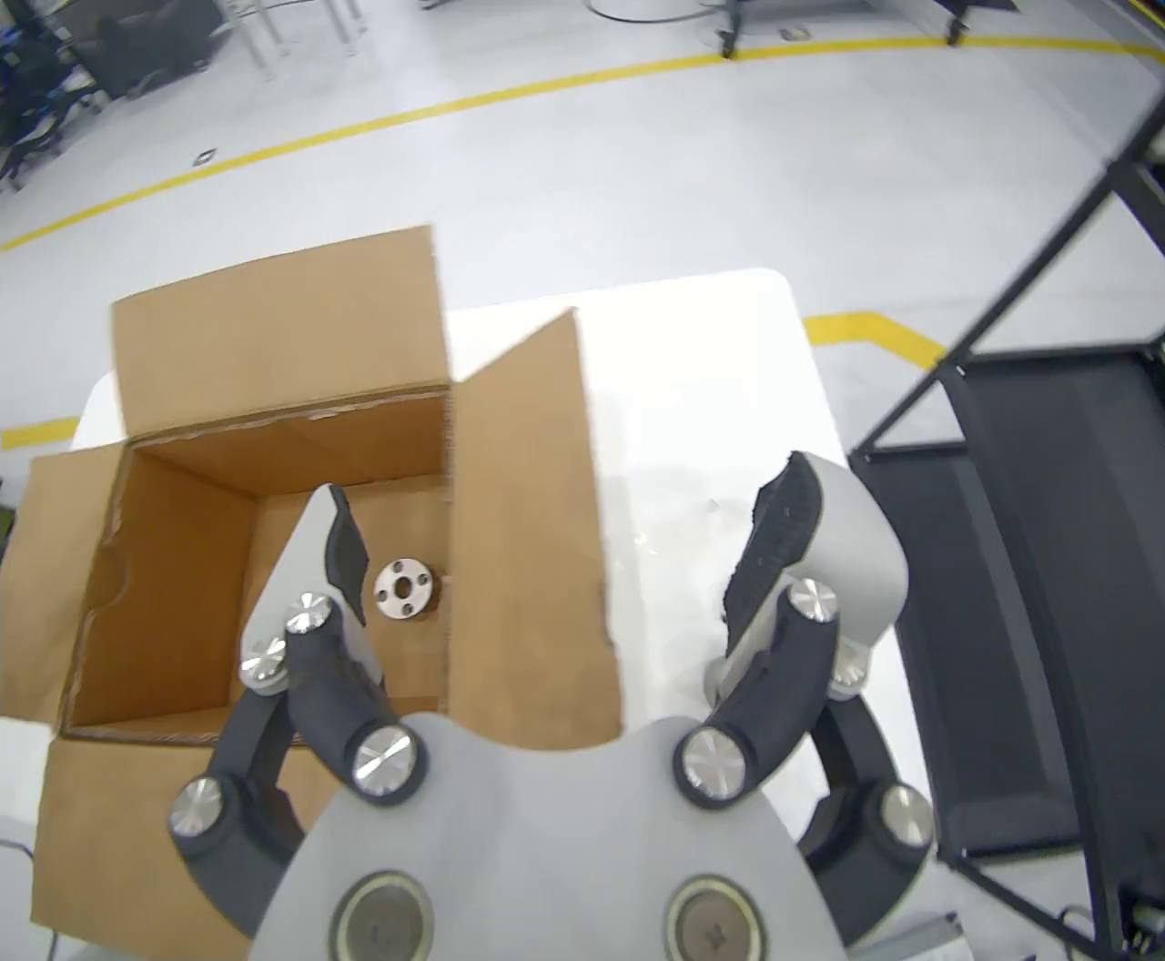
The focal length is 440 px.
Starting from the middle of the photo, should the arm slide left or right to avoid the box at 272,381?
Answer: right
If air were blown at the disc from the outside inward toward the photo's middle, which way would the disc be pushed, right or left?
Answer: right
